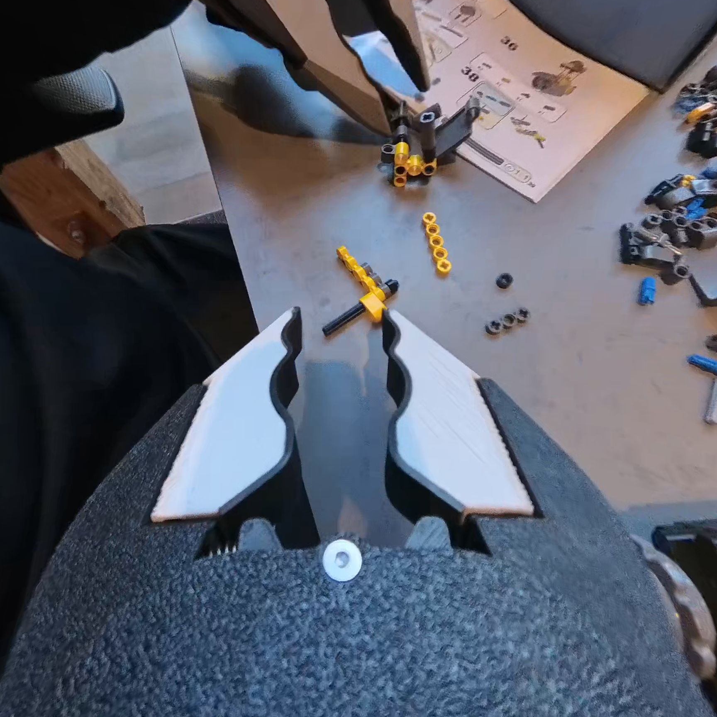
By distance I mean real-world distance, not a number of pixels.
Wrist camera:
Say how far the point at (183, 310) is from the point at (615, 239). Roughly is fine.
31 centimeters.
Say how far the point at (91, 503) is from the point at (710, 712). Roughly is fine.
10 centimeters.
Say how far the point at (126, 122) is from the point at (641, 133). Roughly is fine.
155 centimeters.
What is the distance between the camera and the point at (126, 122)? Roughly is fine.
113 centimeters.
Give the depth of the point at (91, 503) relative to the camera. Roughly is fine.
6 centimeters.
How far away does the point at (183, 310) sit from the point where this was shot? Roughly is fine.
29 centimeters.
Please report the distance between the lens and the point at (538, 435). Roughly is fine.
8 centimeters.
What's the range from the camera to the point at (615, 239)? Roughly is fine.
19 centimeters.
